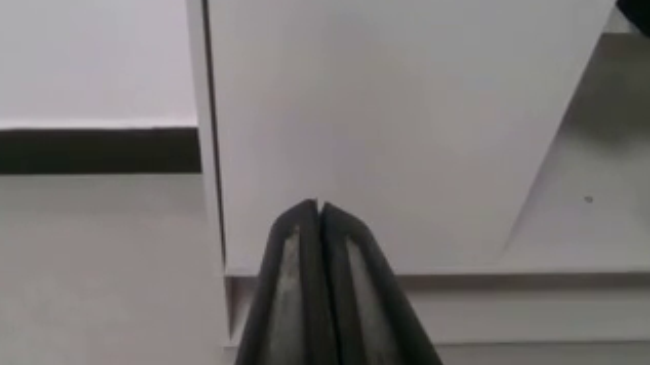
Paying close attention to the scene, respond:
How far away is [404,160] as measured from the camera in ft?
1.245

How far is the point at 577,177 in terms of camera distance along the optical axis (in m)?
0.513

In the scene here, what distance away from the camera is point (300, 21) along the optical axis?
0.309 meters

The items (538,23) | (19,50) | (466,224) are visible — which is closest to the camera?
(538,23)

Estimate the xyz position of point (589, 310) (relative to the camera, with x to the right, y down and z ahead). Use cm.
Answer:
(21.5, 10.6, 56.0)

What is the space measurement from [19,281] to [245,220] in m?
0.254

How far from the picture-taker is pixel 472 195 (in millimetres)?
408

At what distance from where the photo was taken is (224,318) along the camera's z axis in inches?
19.05

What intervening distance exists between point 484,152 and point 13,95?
387 millimetres

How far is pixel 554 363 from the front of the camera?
1.783ft

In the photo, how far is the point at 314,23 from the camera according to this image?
31.0 centimetres

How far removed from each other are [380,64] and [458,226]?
0.140m

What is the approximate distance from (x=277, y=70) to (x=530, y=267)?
0.240 metres

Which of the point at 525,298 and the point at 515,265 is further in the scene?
the point at 525,298

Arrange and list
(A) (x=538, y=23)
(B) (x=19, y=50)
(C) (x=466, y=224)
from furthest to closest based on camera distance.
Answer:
(B) (x=19, y=50)
(C) (x=466, y=224)
(A) (x=538, y=23)

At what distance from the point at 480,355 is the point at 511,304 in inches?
1.93

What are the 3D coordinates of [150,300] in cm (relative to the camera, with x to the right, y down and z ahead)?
(-14.4, 9.7, 53.6)

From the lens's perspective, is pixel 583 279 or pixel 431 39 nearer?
pixel 431 39

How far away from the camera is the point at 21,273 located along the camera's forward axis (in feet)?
1.771

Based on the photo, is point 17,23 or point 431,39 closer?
point 431,39

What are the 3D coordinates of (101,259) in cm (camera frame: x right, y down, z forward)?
(-19.2, 6.5, 55.6)

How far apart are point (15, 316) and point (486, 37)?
41.3cm

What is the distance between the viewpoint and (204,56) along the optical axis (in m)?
0.313
